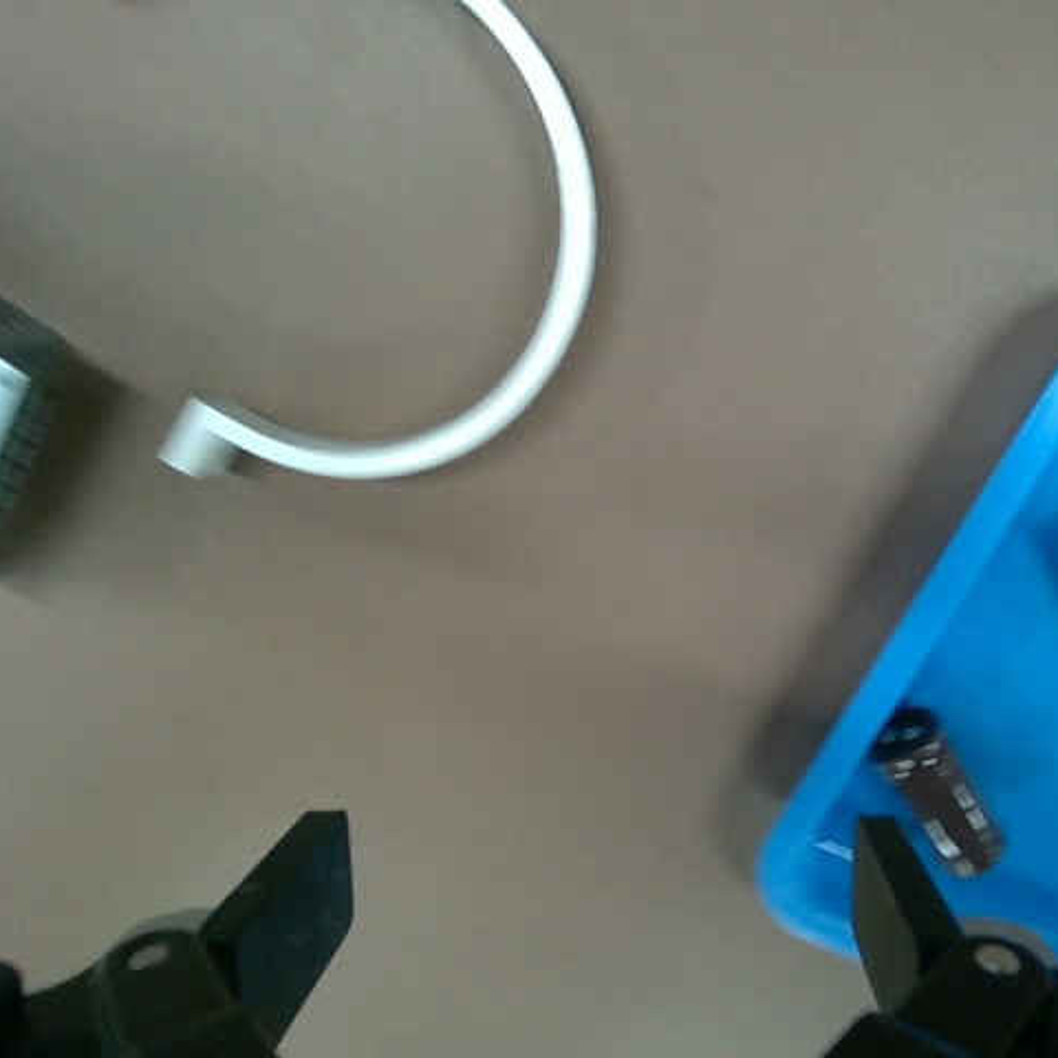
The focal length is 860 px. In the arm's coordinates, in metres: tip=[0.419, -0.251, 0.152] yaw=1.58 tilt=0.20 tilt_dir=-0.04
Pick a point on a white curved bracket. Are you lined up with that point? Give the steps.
White curved bracket: at (203, 439)
Going straight down, the gripper lands at: (631, 584)
Error right in the picture ≈ -0.137 m
Error up in the picture ≈ 0.061 m
Picture right, in the arm's axes = (cos(yaw), sin(yaw)) = (cos(1.58), sin(1.58)) = (-0.009, 1.000)
Picture up, in the arm's axes = (-sin(yaw), cos(yaw)) = (-1.000, -0.009)
Move = error right × picture right + error up × picture up = -0.137 × (-0.009, 1.000) + 0.061 × (-1.000, -0.009) = (-0.060, -0.138) m
New position = tip + move = (0.419, -0.251) + (-0.060, -0.138) = (0.359, -0.389) m
Length of the move = √((-0.060)² + (-0.138)²) = 0.150 m
Lined up (within 0.02 m)? 0.150 ≥ 0.02, so no
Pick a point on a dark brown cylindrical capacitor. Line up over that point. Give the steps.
Dark brown cylindrical capacitor: at (915, 754)
Going straight down, the gripper lands at: (631, 584)
Error right in the picture ≈ 0.102 m
Error up in the picture ≈ -0.058 m
Picture right, in the arm's axes = (cos(yaw), sin(yaw)) = (cos(1.58), sin(1.58)) = (-0.009, 1.000)
Picture up, in the arm's axes = (-sin(yaw), cos(yaw)) = (-1.000, -0.009)
Move = error right × picture right + error up × picture up = 0.102 × (-0.009, 1.000) + (-0.058) × (-1.000, -0.009) = (0.057, 0.103) m
New position = tip + move = (0.419, -0.251) + (0.057, 0.103) = (0.476, -0.148) m
Length of the move = √(0.057² + 0.103²) = 0.118 m
Lined up before moving (within 0.02 m)? 0.118 ≥ 0.02, so no
